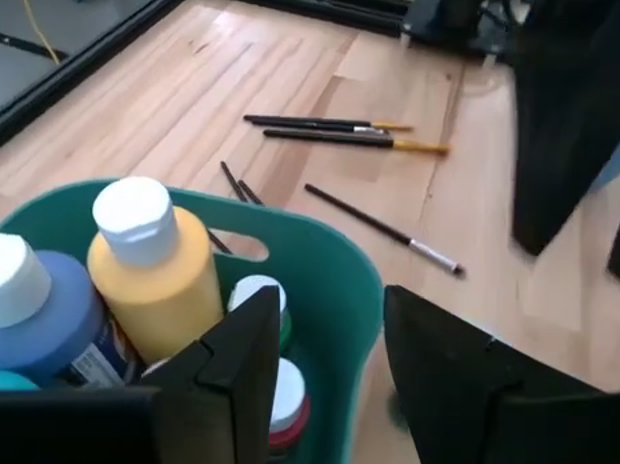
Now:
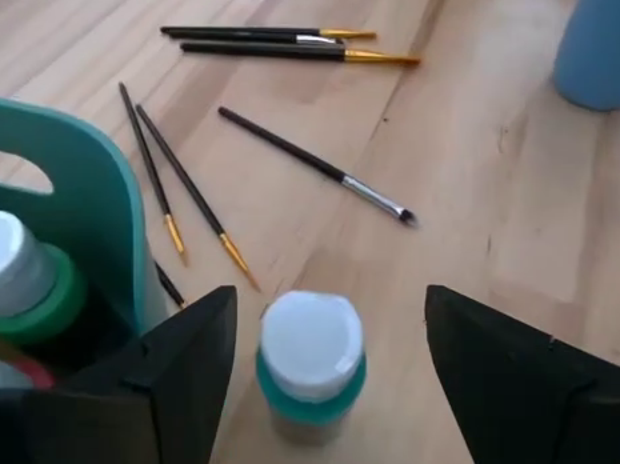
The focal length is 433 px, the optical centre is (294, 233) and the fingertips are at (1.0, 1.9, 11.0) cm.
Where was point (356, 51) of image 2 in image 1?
[401, 141]
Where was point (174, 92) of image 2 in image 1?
[265, 170]
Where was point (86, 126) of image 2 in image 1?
[320, 223]
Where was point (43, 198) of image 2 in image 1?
[254, 263]
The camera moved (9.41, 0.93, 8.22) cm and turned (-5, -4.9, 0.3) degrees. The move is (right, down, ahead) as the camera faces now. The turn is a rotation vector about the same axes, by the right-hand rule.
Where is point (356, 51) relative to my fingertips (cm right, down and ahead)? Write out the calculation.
Same point in image 1: (401, 141)
Lens distortion: small
Corrected for the turn = (401, 141) rotated by (5, 4.9, -0.3) degrees = (444, 97)
Shift in x = 444 - 356 = 88 px
Pixels from centre = 444 - 294 = 150 px
Depth = (focal length · move right - pixels from centre · move ahead) / shift = (433 · 9.41 - 150 · 8.22) / 88 = (4074.53 - 1233) / 88 = 2841.53 / 88 = 32.3 cm
Right of the camera = (x - centre x) · depth / focal length = (356 - 294) · 32.3 / 433 = 4.6 cm
Down from the camera = (y - centre y) · depth / focal length = (51 - 233) · 32.3 / 433 = -13.6 cm
From the fingertips = (right, down, depth) - fingertips = (4.6, -13.6, 32.3) - (1.0, 1.9, 11.0) = (3.6, -15.5, 21.3) cm
Is that point where the fingertips would close? no
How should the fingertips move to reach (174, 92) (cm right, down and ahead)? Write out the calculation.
Same point in image 1: (265, 170)
Lens distortion: small
Corrected for the turn = (265, 170) rotated by (5, 4.9, -0.3) degrees = (301, 131)
Shift in x = 301 - 174 = 127 px
Pixels from centre = 301 - 294 = 7 px
Depth = (focal length · move right - pixels from centre · move ahead) / shift = (433 · 9.41 - 7 · 8.22) / 127 = (4074.53 - 57.54) / 127 = 4016.99 / 127 = 31.6 cm
Right of the camera = (x - centre x) · depth / focal length = (174 - 294) · 31.6 / 433 = -8.8 cm
Down from the camera = (y - centre y) · depth / focal length = (92 - 233) · 31.6 / 433 = -10.3 cm
From the fingertips = (right, down, depth) - fingertips = (-8.8, -10.3, 31.6) - (1.0, 1.9, 11.0) = (-9.8, -12.2, 20.6) cm
Is that point where the fingertips would close? no
